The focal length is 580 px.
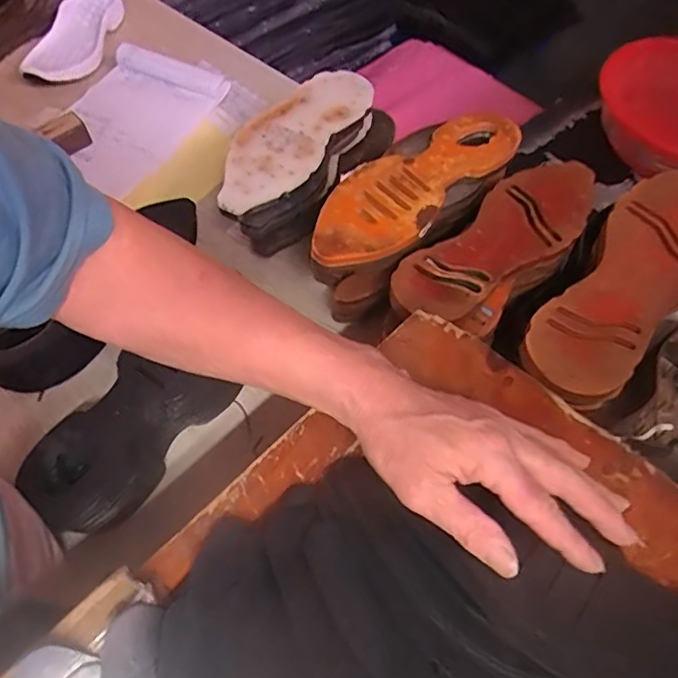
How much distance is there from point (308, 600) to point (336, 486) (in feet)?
0.242

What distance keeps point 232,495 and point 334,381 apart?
0.106m

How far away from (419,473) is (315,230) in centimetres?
31.2

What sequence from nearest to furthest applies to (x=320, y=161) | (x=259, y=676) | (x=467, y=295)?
(x=259, y=676)
(x=467, y=295)
(x=320, y=161)

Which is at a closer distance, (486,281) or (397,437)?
(397,437)

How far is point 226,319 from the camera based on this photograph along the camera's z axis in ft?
1.172

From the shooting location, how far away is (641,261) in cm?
54.9

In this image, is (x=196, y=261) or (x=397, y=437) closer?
(x=397, y=437)

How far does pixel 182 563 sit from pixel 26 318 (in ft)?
0.586

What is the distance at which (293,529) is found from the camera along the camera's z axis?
1.112ft

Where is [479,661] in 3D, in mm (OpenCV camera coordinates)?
(71, 164, 294)

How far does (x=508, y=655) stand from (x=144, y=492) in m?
0.396

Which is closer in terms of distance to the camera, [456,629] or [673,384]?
[456,629]

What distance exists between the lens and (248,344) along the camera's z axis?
354 mm

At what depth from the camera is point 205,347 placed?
1.190 ft

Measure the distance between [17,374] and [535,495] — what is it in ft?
1.751

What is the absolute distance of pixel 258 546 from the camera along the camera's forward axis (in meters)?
0.335

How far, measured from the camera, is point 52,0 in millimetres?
991

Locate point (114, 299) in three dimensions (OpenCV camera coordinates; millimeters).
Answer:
(-142, -25, 365)

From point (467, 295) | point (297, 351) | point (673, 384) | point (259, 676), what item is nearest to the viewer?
point (259, 676)

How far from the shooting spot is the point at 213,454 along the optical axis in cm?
59.7

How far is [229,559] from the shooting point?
1.099 feet

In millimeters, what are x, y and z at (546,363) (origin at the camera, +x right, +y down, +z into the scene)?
(174, 21, 485)
